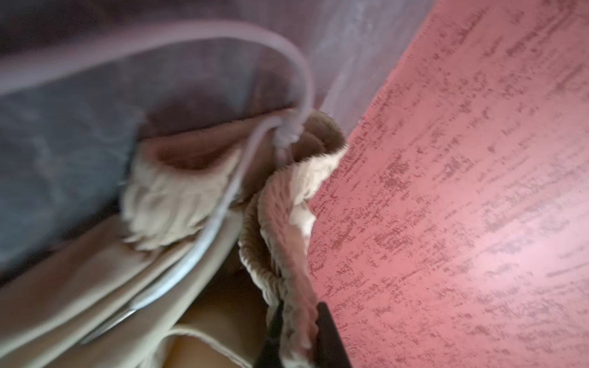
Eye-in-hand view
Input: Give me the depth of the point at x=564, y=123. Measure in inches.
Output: 11.4 inches
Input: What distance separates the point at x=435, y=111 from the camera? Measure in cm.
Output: 36.9 centimetres
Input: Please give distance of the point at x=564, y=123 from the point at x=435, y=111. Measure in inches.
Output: 5.8 inches
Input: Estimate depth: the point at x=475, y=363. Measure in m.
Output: 0.517 metres
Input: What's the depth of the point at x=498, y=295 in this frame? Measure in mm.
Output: 425 millimetres
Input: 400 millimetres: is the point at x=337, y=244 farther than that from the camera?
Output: yes
